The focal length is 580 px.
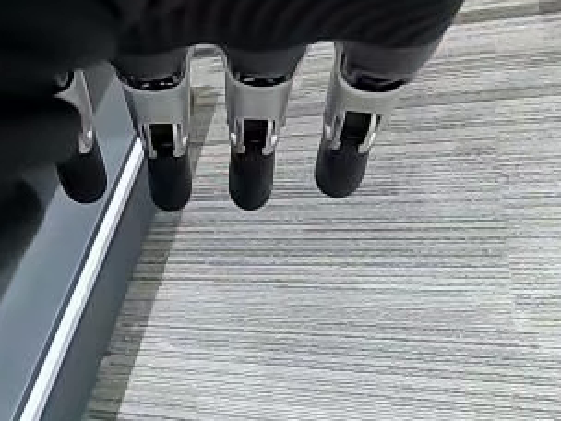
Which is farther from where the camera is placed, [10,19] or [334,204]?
[334,204]

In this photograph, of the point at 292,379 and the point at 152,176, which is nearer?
the point at 152,176

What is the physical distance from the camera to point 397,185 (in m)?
0.735

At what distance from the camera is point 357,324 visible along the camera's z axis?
0.636 m

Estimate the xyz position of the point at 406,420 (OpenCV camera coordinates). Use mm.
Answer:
(120, 203, 569)

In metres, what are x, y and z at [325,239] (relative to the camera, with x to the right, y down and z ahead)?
(0.053, 0.035, 0.709)

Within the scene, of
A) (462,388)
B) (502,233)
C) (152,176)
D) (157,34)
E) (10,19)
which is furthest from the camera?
(502,233)

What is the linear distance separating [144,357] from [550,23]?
2.258ft

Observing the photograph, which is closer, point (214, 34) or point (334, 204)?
point (214, 34)

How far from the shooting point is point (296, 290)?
0.673m

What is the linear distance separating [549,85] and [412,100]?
15.9 cm

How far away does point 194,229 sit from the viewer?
2.478 feet

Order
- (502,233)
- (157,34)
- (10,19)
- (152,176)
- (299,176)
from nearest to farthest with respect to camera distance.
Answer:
(10,19), (157,34), (152,176), (502,233), (299,176)

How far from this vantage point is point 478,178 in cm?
72.0

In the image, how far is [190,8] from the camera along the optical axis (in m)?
0.080

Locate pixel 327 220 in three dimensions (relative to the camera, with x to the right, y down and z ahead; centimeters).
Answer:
(5.6, 1.3, 72.3)

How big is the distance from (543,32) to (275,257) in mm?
473

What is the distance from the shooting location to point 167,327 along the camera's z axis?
0.676m

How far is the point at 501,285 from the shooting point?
0.637 meters

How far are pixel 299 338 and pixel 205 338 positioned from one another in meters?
0.109

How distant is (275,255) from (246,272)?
41 millimetres

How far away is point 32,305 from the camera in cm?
53.3

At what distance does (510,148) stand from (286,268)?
0.983ft
